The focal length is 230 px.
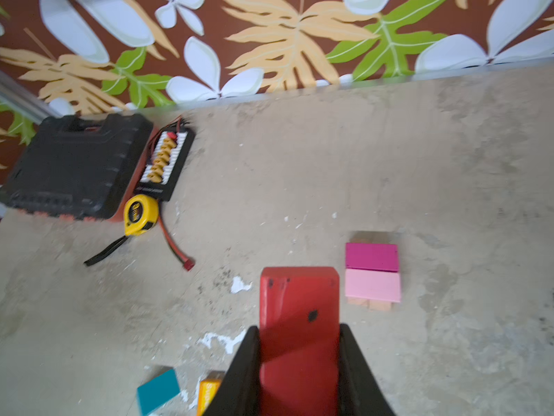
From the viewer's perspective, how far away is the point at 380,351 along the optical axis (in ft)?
0.849

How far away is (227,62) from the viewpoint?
0.447 metres

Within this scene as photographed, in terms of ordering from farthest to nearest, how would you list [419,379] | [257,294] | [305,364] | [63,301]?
1. [63,301]
2. [257,294]
3. [419,379]
4. [305,364]

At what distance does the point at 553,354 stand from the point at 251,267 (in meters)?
0.343

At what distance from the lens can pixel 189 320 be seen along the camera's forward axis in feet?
1.107

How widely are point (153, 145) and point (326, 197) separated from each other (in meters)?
0.343

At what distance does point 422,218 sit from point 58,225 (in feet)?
2.100

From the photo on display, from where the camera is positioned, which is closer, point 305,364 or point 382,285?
point 305,364

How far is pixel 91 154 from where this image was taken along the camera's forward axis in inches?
17.47

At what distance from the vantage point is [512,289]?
241 millimetres

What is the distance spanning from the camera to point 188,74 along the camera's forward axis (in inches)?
19.15

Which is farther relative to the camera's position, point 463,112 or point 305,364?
point 463,112

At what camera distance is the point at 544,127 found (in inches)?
11.48

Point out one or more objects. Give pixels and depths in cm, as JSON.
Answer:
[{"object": "pink block", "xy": [372, 286], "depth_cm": 25.8}, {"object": "red block", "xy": [297, 306], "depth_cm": 8.5}, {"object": "magenta block", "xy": [371, 256], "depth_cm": 27.0}]

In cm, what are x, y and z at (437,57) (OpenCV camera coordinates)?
(27.2, -23.8, 37.4)

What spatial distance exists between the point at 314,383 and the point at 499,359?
0.273 meters

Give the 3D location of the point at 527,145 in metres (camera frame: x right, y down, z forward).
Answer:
(0.339, -0.080, 0.290)

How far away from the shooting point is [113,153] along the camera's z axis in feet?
1.401
